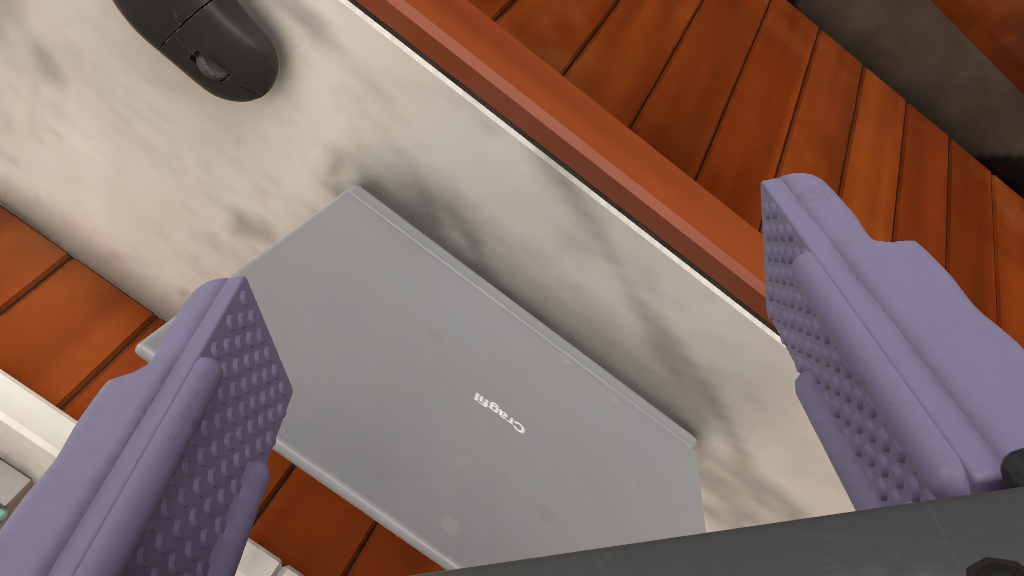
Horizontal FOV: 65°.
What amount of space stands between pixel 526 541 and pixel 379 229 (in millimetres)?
216

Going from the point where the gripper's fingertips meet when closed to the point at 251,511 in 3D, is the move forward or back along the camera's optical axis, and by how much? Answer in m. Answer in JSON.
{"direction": "back", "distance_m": 0.024}

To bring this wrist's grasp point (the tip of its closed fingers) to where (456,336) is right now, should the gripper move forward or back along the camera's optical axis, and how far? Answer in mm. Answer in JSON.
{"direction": "forward", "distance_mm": 285}

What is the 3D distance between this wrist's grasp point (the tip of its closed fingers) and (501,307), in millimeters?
350

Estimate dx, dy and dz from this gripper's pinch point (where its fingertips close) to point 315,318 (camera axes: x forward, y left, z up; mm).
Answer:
(214, 89, -13)

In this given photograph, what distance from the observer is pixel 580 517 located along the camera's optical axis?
14.93 inches

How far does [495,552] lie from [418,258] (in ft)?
0.684

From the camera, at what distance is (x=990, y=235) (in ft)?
3.684

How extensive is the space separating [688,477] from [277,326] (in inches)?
10.57

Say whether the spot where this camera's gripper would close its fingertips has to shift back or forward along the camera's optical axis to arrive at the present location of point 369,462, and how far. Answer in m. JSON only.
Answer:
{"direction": "forward", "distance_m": 0.162}

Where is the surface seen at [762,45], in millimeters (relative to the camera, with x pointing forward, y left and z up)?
(1080, -336, 325)

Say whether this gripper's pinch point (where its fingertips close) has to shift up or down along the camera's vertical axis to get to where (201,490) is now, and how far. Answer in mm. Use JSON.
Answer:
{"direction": "down", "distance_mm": 29}

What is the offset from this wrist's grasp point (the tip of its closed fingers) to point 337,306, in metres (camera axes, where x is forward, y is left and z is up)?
(0.233, 0.083, -0.008)

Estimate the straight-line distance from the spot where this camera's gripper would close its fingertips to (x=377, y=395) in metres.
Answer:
0.212

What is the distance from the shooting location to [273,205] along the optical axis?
553 millimetres

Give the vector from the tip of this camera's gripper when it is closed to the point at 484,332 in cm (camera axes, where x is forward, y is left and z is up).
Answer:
(30.9, 1.5, -2.5)

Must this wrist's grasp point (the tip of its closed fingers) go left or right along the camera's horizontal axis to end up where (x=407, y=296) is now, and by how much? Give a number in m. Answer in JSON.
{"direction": "left", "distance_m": 0.056}

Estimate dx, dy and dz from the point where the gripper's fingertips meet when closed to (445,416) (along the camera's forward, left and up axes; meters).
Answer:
(0.219, 0.030, -0.059)

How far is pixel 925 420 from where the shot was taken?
8.5 centimetres

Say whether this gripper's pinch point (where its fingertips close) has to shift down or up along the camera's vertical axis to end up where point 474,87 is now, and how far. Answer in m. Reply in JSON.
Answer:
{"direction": "up", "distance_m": 0.107}
